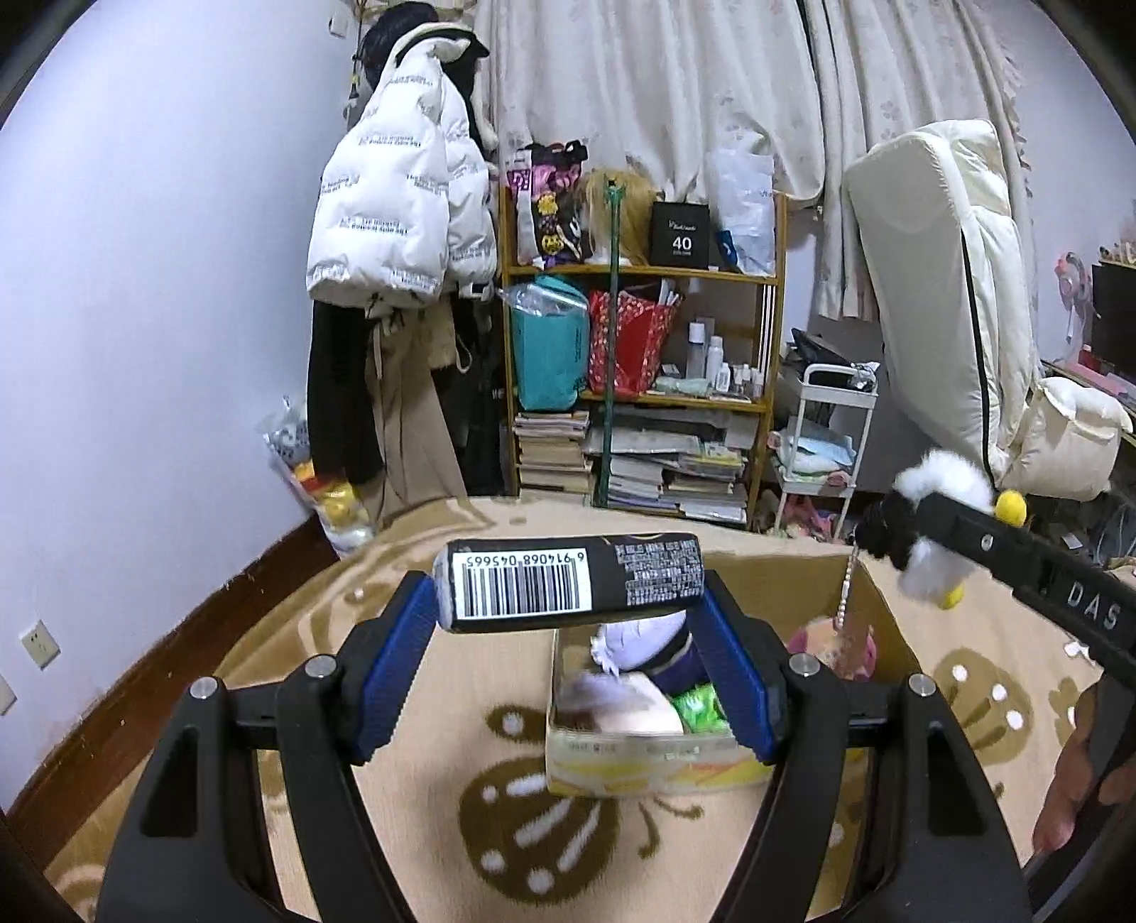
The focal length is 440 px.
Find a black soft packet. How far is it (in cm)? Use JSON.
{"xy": [569, 578], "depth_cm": 9.4}
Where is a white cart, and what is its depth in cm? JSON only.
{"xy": [824, 441], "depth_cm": 97.1}
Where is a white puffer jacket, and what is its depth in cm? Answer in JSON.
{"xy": [398, 206], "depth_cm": 68.8}
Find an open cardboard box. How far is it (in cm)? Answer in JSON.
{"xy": [640, 762], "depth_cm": 19.9}
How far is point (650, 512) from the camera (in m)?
1.201
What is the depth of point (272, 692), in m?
0.065
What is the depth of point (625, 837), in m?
0.210
